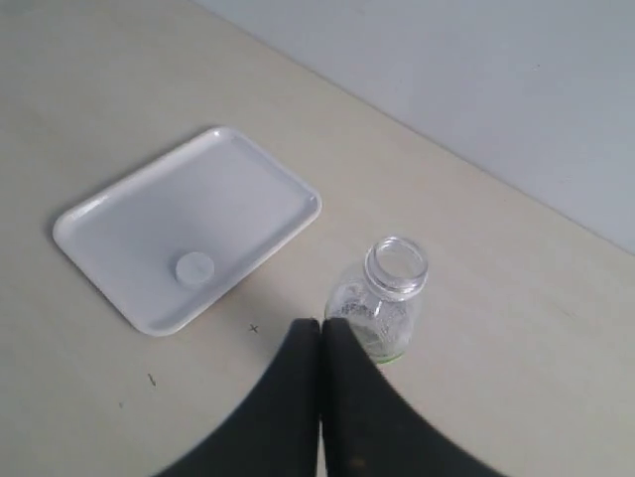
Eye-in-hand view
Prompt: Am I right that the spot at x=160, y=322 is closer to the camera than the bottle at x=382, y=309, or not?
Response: No

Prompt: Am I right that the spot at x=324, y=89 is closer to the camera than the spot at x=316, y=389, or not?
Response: No

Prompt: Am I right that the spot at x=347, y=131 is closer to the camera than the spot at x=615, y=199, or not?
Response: No

